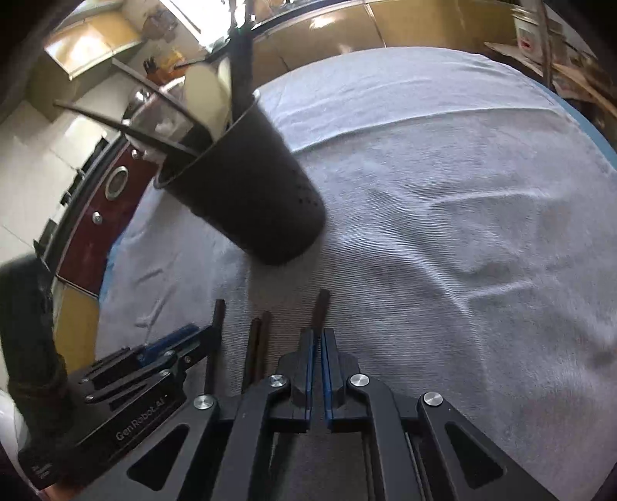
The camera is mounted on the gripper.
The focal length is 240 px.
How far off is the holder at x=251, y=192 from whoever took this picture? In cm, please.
It's 11.8 centimeters away.
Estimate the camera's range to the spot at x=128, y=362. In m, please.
The spot at x=128, y=362 sits about 0.126 meters away.
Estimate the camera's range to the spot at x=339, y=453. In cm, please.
The depth is 10.5 centimeters.
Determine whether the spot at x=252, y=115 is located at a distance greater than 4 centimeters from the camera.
Yes
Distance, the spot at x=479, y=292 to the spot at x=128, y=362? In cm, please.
~23.7 centimeters
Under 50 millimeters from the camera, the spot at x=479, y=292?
No
